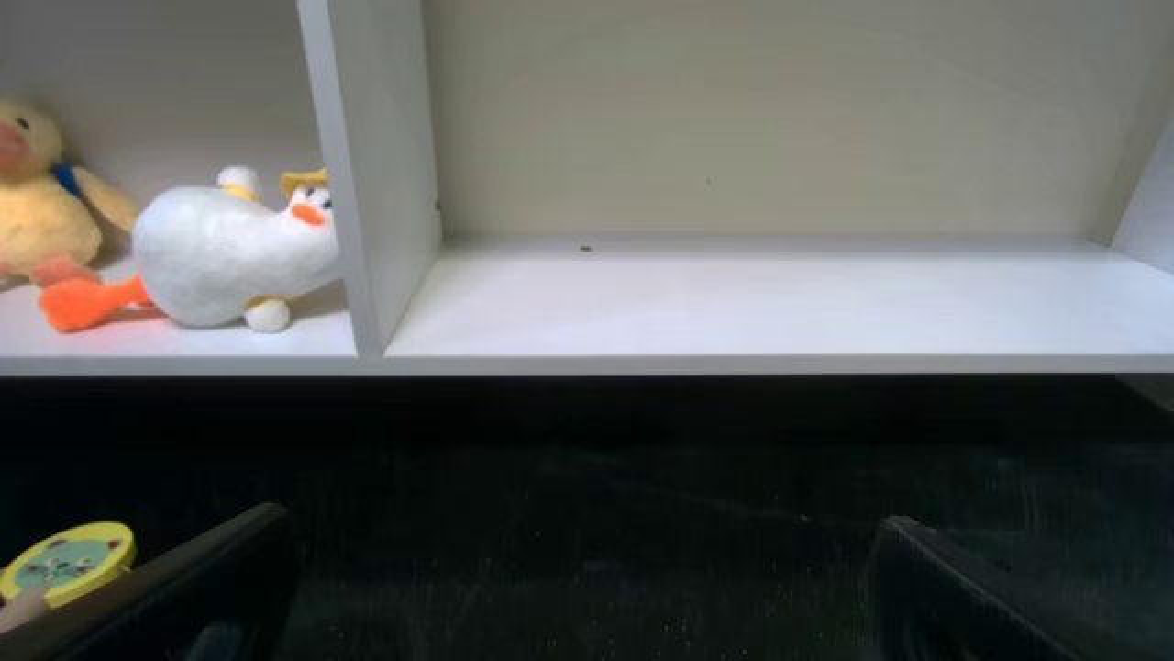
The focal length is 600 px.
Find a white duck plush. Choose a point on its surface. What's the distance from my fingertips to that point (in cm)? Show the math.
Where the fingertips would meet: pixel (585, 521), depth ≈ 9.9 cm
White duck plush: pixel (233, 256), depth ≈ 31.4 cm
Ahead = object depth - fingertip depth = 31.4 - 9.9 = 21.5 cm
Right of the fingertips ≈ -18.4 cm
Down from the fingertips ≈ -7.3 cm
Straight-line distance = √(ahead² + right² + down²) = √(21.5² + (-18.4)² + (-7.3)²) = 29.2 cm
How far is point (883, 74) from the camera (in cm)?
43.6
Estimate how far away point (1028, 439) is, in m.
0.40
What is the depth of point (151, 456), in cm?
37.9
